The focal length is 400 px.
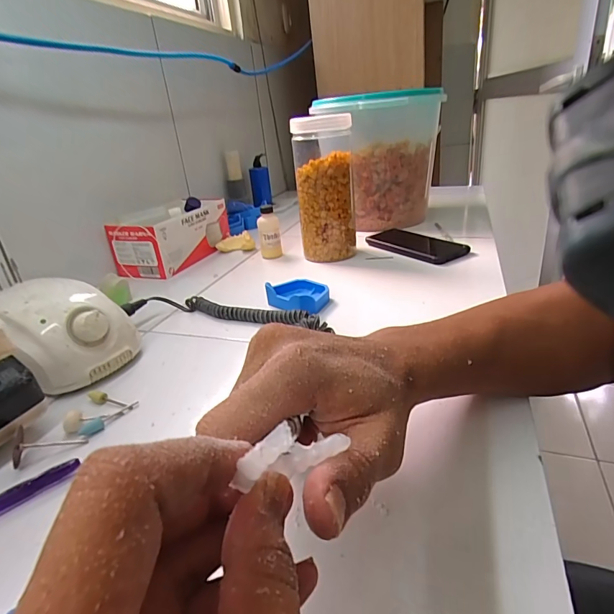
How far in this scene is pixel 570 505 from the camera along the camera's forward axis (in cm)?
118.3

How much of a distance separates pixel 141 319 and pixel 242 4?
94.9cm

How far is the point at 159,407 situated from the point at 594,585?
0.454m

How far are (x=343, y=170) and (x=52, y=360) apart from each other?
0.440 meters

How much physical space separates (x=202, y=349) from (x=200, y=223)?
1.105ft

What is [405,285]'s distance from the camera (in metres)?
0.572

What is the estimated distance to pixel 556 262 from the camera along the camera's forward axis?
1.465 metres

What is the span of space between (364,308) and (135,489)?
526mm

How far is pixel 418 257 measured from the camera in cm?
61.3

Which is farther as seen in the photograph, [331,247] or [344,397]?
[331,247]

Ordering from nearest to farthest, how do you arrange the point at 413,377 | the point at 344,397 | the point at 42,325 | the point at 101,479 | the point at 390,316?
the point at 101,479 < the point at 344,397 < the point at 413,377 < the point at 42,325 < the point at 390,316

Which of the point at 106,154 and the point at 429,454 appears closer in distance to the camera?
the point at 429,454

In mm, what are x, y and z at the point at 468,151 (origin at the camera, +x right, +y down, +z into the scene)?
(823, -794, 2057)

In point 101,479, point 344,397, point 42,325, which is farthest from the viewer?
point 42,325

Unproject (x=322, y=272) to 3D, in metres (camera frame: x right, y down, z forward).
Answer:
(0.024, -0.055, 0.636)

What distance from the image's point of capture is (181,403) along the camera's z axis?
0.348 m

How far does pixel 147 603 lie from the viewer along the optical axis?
11.9cm

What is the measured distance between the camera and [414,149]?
0.723 m

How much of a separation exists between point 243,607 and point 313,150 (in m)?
0.574

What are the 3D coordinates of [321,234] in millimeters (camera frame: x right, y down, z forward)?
(23, -112, 622)

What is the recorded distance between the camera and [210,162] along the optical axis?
88.8 cm

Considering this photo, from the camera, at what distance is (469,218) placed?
0.877 m

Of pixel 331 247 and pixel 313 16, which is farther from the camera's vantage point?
pixel 313 16
